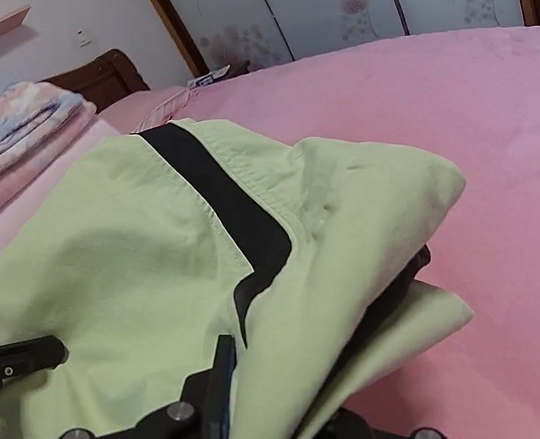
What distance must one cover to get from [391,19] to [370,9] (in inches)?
4.73

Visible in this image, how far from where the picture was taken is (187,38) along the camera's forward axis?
1.968 meters

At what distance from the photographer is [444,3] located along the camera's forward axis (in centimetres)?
129.8

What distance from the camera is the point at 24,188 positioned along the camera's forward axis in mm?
596

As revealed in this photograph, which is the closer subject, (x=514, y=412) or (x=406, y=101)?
(x=514, y=412)

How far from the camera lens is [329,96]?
0.793 meters

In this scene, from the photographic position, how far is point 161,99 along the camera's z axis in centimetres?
127.5

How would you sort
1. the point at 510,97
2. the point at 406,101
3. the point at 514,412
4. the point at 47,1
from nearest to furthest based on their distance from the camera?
the point at 514,412
the point at 510,97
the point at 406,101
the point at 47,1

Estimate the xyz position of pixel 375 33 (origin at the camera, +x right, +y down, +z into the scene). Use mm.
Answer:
(573, -1013, 1574)

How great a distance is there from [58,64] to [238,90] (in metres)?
0.923

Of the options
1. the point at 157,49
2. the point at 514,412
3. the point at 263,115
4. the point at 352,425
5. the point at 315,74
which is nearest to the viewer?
the point at 352,425

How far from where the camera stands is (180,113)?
1278 mm

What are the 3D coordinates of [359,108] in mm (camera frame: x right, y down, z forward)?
(190, -237, 675)

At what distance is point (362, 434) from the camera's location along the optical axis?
2.50 inches

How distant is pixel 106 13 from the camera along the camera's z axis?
1.486 meters

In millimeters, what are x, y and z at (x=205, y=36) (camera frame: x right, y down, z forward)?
(-397, -1199, 1951)

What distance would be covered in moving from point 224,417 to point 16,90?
93.9 centimetres

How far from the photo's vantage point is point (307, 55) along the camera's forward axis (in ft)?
5.967

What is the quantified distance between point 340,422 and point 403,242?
0.163 ft

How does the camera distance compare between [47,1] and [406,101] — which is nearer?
[406,101]

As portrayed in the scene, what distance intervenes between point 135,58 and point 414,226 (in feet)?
6.564

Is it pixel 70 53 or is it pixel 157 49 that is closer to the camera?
pixel 70 53

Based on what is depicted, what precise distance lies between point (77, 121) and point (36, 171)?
6.75 inches
